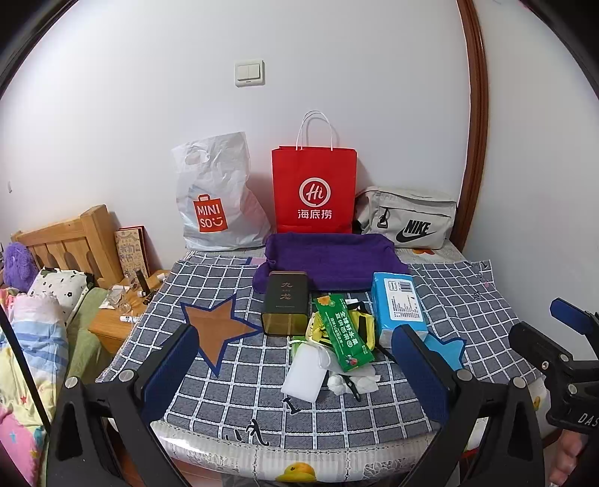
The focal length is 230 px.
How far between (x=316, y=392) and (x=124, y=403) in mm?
290

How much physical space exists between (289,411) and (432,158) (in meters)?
0.85

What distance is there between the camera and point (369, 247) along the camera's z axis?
2.130ft

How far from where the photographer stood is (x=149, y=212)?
2.470 ft

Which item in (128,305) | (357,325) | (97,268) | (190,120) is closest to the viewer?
(357,325)

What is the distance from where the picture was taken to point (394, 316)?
366 millimetres

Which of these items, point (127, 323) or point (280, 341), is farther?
point (127, 323)

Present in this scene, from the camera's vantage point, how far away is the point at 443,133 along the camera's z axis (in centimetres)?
60.0

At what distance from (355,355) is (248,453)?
214 mm

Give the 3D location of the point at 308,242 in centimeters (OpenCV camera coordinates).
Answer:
(3.7, -5.3, 66.0)

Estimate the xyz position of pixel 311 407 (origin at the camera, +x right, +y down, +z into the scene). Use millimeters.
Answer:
(23, 218, 291)

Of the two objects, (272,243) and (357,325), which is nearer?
(357,325)

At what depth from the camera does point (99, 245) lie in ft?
2.25

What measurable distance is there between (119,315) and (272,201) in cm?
68.7

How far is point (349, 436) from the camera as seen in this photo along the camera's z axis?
243 mm

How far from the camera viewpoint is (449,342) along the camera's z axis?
1.177ft

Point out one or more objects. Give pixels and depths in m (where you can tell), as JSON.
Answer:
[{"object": "glossy red paper bag", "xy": [313, 195], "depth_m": 0.618}, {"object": "wall switch", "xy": [249, 73], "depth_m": 0.512}, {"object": "matt purple cloth towel", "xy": [330, 262], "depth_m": 0.599}, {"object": "wooden headboard", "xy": [64, 240]}]

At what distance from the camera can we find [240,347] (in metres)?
0.38
